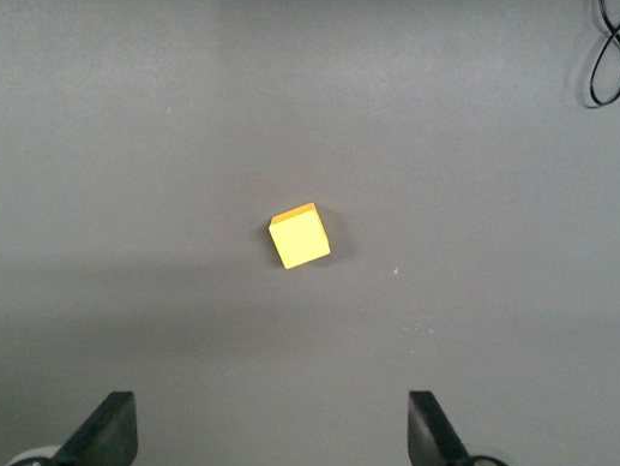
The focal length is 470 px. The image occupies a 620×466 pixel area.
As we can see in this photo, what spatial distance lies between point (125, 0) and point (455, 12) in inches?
13.31

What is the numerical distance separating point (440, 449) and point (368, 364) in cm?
46.7

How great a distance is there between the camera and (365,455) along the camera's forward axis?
596 millimetres

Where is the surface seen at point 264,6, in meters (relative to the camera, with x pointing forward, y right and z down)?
(0.476, -0.047, -0.231)

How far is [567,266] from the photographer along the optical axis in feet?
1.778

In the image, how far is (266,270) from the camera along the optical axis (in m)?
0.538

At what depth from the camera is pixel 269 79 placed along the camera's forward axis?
19.35 inches

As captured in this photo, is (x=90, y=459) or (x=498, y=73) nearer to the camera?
(x=90, y=459)

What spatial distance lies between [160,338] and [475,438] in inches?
16.47

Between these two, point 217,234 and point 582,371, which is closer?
point 217,234

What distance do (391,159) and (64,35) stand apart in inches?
14.59

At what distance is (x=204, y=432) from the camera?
23.05 inches

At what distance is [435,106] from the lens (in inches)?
19.70

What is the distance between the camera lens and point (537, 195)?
0.523 meters

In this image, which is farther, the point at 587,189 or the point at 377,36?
the point at 587,189

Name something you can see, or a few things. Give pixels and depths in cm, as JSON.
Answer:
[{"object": "block", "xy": [300, 237], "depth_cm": 48.0}]

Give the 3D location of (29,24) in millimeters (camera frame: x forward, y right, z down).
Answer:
(475, -294, -218)

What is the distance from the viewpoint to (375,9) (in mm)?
479
